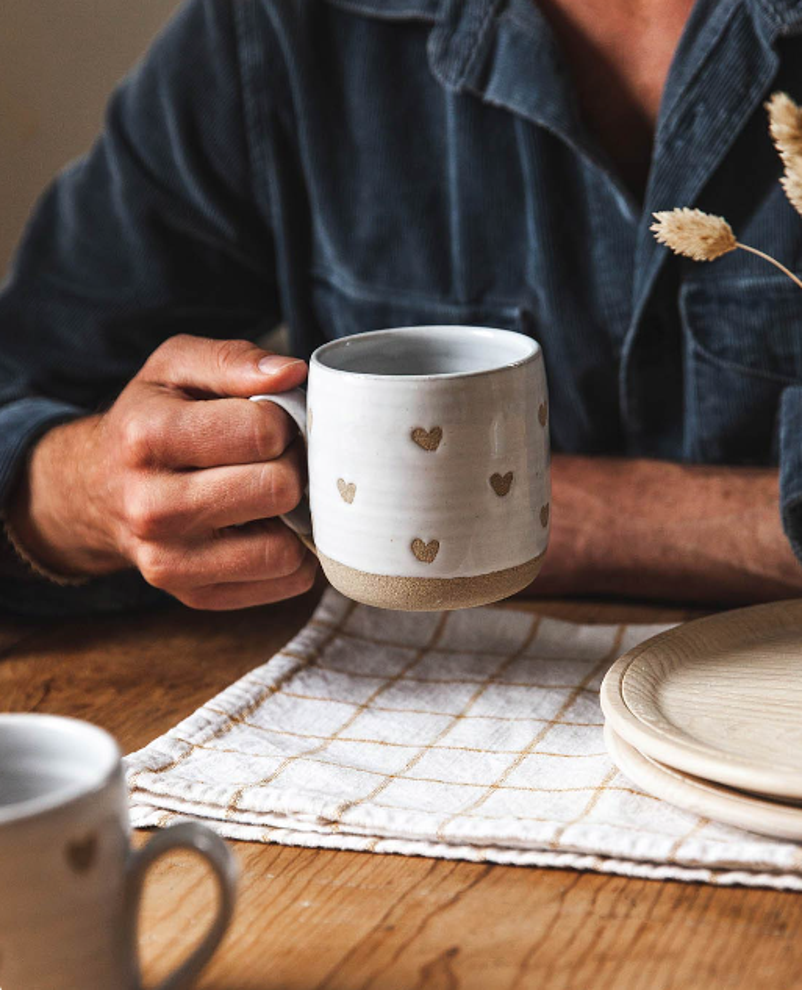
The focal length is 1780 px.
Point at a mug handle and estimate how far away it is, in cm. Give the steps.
Pixel: (299, 416)
Edge pixels: (288, 393), (307, 548)
Size in pixels = √((307 − 288)² + (548 − 393)²) = 156 px
Real size ≈ 6.1 cm
Depth = focal length × real size / size in pixels = 1780 × 6.1 / 156 = 69.6 cm
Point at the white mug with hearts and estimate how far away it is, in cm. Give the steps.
Pixel: (427, 465)
Edge pixels: (418, 327), (433, 609)
Size in pixels = √((433 − 418)² + (609 − 327)²) = 282 px
Real size ≈ 10.2 cm
Depth = focal length × real size / size in pixels = 1780 × 10.2 / 282 = 64.4 cm
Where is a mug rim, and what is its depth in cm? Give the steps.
Pixel: (424, 332)
Edge pixels: (311, 355), (541, 349)
Size in pixels = √((541 − 311)² + (355 − 349)²) = 230 px
Real size ≈ 8.5 cm
Depth = focal length × real size / size in pixels = 1780 × 8.5 / 230 = 65.8 cm
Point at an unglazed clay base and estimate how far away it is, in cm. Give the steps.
Pixel: (429, 587)
Edge pixels: (335, 587), (533, 579)
Size in pixels = √((533 − 335)² + (587 − 579)²) = 198 px
Real size ≈ 7.3 cm
Depth = focal length × real size / size in pixels = 1780 × 7.3 / 198 = 65.6 cm
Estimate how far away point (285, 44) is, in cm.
96.5
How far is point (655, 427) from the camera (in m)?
0.972
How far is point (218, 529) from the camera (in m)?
0.762
